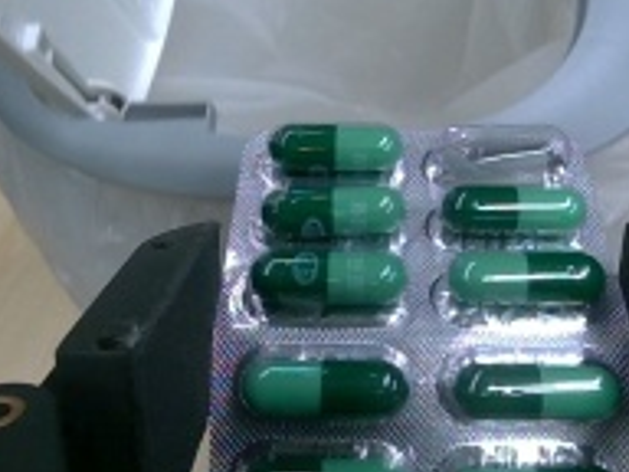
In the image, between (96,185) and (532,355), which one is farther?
(96,185)

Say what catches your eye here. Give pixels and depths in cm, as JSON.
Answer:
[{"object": "pill strip", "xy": [417, 358], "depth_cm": 8.5}]

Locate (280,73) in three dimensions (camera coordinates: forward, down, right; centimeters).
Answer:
(30.5, -6.9, -1.4)

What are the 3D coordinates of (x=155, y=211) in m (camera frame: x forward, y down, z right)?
(0.186, -0.006, -0.041)

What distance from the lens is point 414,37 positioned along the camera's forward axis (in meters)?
0.31

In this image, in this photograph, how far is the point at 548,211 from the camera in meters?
0.09

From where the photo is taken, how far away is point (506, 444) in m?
0.08

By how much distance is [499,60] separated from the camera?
0.915ft

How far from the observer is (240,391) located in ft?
0.27

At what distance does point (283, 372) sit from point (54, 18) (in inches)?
4.85

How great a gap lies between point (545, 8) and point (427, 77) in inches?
3.57

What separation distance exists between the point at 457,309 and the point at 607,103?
10.4 centimetres

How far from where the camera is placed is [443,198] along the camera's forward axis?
9.3cm

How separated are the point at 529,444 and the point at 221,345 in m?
0.04

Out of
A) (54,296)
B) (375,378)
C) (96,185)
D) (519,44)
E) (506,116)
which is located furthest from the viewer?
(54,296)

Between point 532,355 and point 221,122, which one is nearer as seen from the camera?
point 532,355

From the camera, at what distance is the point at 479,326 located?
3.40 inches

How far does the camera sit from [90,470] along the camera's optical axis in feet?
0.23
